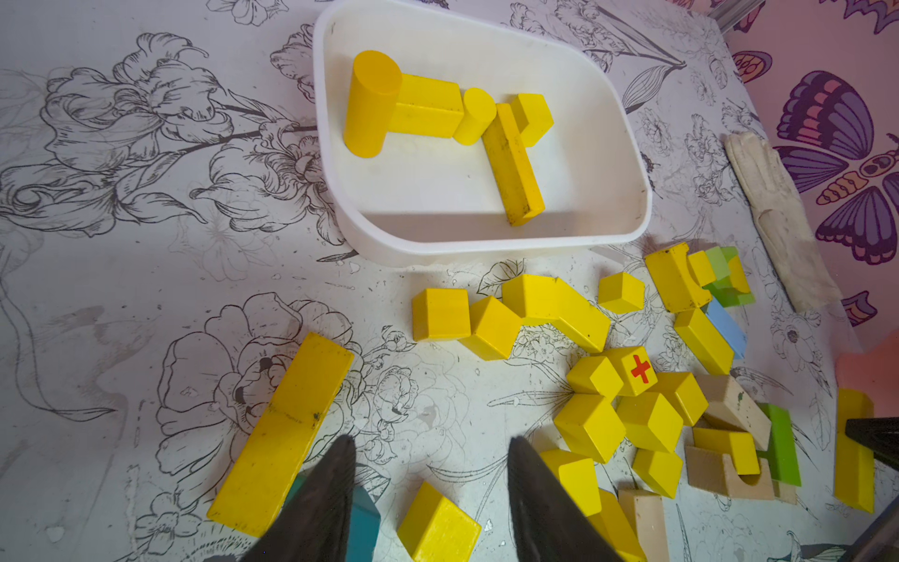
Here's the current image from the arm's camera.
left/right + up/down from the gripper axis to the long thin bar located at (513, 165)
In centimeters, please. 6.4 cm to the right, 4.7 cm up.
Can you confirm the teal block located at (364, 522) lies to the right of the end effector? No.
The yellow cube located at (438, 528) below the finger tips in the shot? Yes.
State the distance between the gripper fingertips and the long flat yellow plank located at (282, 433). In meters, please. 0.108 m.
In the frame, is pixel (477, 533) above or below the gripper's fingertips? Below.
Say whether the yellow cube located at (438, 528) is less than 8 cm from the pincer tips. No.
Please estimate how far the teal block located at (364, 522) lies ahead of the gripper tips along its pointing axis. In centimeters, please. 2.1 cm.
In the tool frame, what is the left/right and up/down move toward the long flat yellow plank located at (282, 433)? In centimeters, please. 7.9 cm to the left, 5.5 cm down.
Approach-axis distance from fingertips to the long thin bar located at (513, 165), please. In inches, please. 8.0 in.
